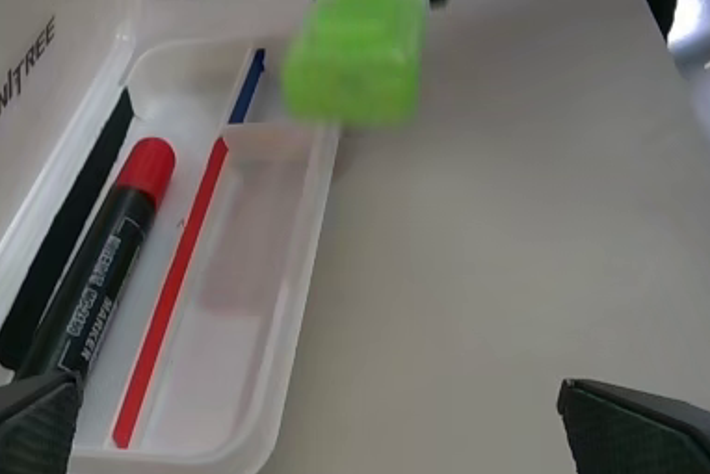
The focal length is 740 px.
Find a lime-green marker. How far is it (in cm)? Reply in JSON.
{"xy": [354, 58], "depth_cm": 12.9}
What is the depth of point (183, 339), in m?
0.21
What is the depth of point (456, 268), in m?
0.21
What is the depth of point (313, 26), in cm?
13.8
